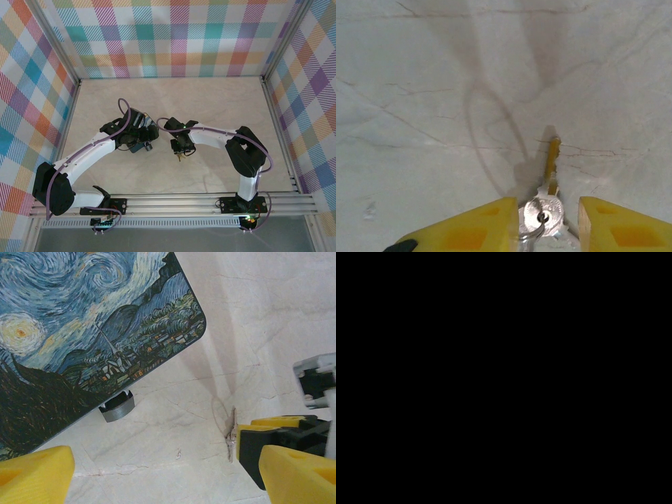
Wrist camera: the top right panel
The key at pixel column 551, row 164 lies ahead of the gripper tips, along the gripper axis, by 1.9 cm.
